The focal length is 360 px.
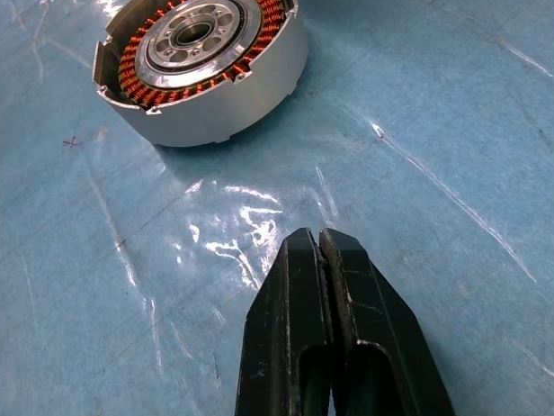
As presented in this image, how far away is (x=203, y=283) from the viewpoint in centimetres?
13.4

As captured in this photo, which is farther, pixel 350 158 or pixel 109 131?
pixel 109 131

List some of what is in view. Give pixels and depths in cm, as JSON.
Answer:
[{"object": "housing", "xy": [202, 58], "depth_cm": 14.3}]

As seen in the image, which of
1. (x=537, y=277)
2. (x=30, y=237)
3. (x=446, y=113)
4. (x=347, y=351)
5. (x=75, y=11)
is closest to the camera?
(x=347, y=351)

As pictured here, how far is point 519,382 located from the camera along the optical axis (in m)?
0.096

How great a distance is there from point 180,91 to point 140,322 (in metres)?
0.092

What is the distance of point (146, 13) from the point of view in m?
0.173

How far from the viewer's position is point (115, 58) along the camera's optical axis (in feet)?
0.542

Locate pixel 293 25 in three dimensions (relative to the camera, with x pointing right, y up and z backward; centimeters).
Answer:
(0.6, 6.8, -13.2)

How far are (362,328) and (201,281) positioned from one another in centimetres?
8.6

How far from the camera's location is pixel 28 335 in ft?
0.480

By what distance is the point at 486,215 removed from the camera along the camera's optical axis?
114 millimetres

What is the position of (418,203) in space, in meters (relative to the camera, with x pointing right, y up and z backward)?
(0.049, 0.002, -0.122)

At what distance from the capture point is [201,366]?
0.121 meters

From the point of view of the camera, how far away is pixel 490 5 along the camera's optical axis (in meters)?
0.149

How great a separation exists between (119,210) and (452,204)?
13.8 centimetres

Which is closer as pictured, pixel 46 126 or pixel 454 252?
pixel 454 252

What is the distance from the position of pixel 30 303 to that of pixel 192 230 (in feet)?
0.263
